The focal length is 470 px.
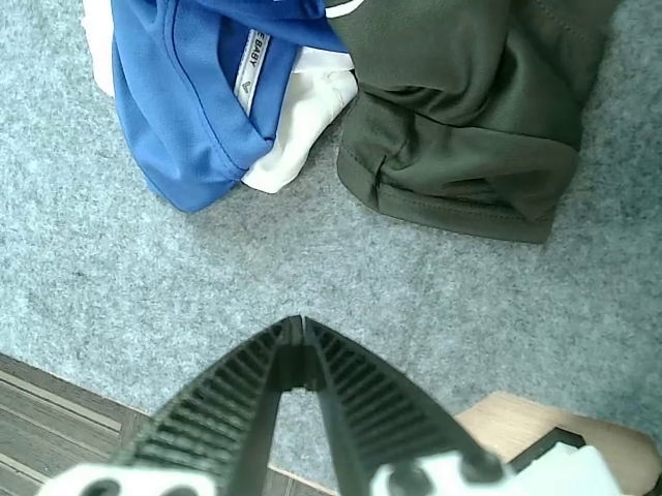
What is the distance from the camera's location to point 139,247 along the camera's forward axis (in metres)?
0.293

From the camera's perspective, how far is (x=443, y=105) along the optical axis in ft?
0.717

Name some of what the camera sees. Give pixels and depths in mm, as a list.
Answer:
- blue shirt (177, 115): 225 mm
- white shirt (295, 135): 236 mm

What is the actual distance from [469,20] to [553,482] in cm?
21.6

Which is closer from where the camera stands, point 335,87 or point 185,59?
point 185,59

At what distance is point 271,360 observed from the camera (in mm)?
110

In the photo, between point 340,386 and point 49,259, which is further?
point 49,259

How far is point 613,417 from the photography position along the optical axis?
0.225 m

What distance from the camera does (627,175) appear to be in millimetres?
218

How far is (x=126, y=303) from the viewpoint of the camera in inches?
11.76

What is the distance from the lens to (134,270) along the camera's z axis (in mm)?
295

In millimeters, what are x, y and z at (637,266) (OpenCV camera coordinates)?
(145, 8, 220)

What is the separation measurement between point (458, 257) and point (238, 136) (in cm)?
12.6

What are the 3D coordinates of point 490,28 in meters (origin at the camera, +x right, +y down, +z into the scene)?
(0.061, -0.083, 0.175)

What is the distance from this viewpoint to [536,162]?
195 mm

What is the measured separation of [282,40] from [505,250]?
0.149 metres

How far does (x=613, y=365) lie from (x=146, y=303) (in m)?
0.262
